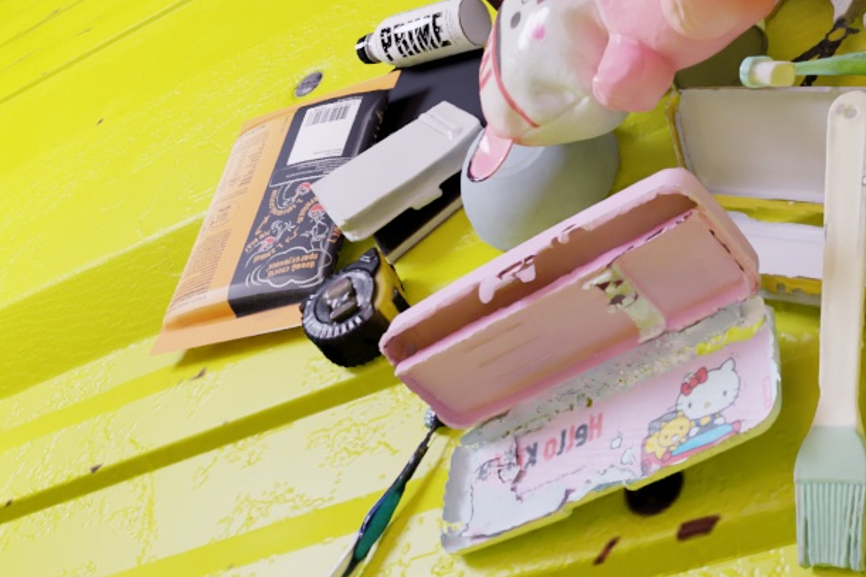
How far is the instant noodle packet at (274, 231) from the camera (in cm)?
94.1
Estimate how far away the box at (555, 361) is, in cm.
61.6
